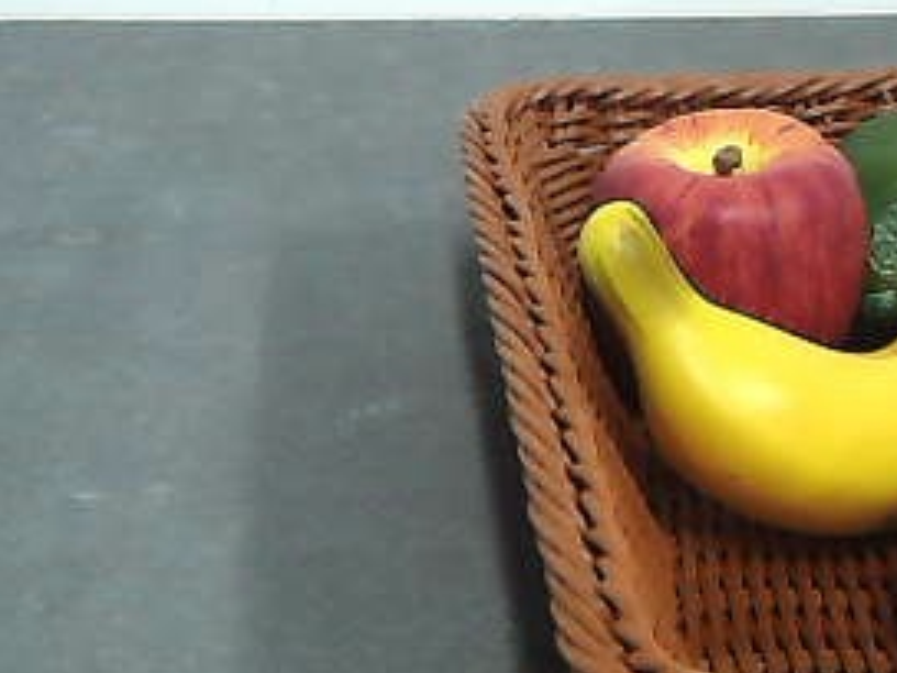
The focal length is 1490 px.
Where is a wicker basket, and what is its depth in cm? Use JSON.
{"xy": [737, 651], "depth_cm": 30.7}
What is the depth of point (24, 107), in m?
0.595
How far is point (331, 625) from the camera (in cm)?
32.6
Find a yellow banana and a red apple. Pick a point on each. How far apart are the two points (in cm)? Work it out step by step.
Yellow banana: at (796, 430), depth ≈ 30.3 cm
Red apple: at (753, 199), depth ≈ 34.4 cm
Offset across the image ≈ 5.4 cm
Depth offset = 34.4 − 30.3 = 4.1 cm
Distance = √(offset across the image² + depth offset²) = √(5.4² + 4.1²) = 6.8 cm
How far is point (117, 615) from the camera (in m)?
0.328
